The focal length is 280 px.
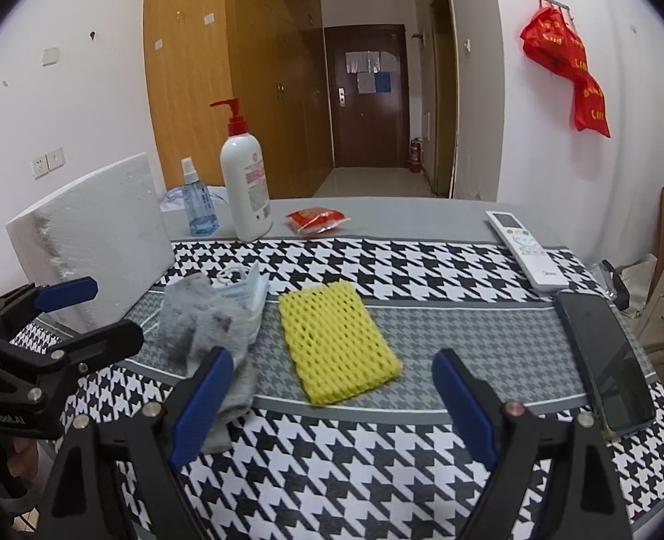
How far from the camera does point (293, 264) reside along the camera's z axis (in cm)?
32.5

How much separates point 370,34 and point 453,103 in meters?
1.698

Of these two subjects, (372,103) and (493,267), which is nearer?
(493,267)

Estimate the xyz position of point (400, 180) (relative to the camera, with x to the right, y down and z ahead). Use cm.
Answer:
(79.4, -103.7, 309.8)

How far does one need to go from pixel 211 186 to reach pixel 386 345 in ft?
5.098

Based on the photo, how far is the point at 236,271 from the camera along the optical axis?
32.2 centimetres

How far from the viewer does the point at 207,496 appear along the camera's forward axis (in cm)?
11.5

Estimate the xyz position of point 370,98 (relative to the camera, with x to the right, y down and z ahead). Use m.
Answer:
(0.494, -2.228, 3.155)

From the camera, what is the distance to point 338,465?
13.6cm

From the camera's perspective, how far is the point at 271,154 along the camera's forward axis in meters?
1.725

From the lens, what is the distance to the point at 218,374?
0.316 feet

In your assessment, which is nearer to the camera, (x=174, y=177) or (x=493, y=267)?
(x=493, y=267)

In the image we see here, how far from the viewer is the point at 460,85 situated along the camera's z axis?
143.5 cm

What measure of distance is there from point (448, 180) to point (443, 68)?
111.8cm

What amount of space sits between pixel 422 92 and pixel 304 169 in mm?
1920

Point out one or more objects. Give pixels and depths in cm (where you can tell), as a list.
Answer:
- spray bottle [198,204]: 40.1 cm
- yellow foam net [336,341]
- sock [194,323]: 18.1 cm
- dark phone [608,365]
- lotion pump bottle [244,189]: 34.3 cm
- red packet [315,219]: 36.6 cm

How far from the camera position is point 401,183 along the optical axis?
2995 millimetres

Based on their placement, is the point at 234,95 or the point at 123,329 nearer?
the point at 123,329
